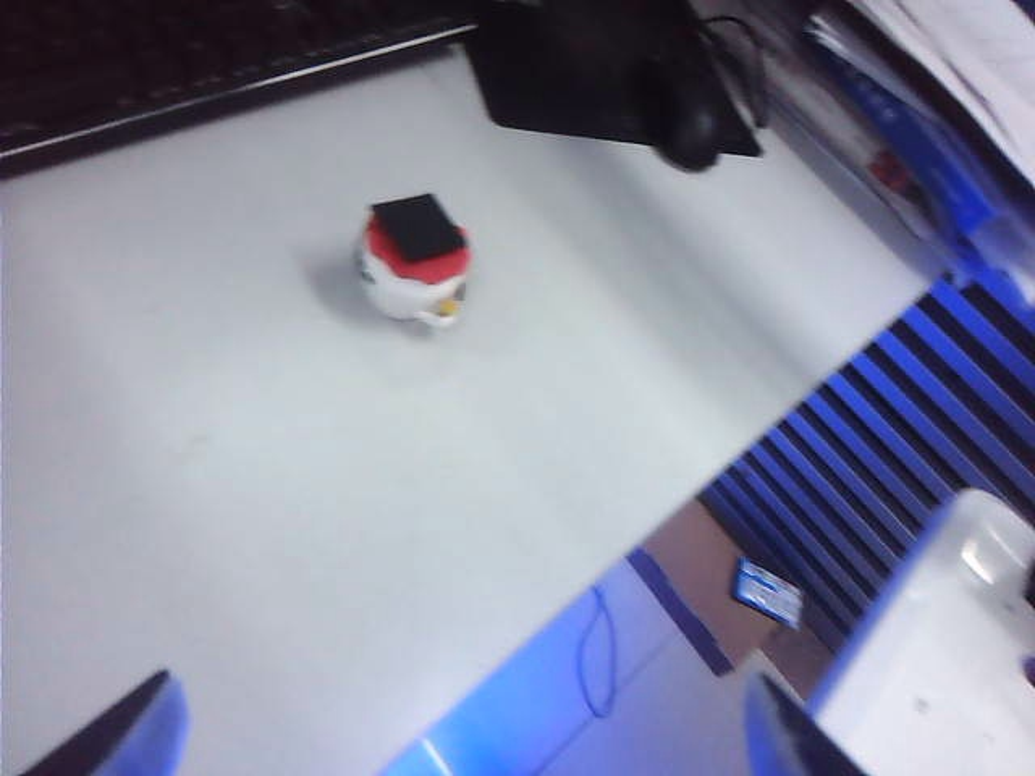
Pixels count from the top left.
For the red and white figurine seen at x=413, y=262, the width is 52 mm.
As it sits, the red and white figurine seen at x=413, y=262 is 54 mm tall.
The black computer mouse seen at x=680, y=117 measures 53 mm across.
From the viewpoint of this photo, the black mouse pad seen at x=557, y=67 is 566 mm away.
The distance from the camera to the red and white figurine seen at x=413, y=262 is 338 mm.
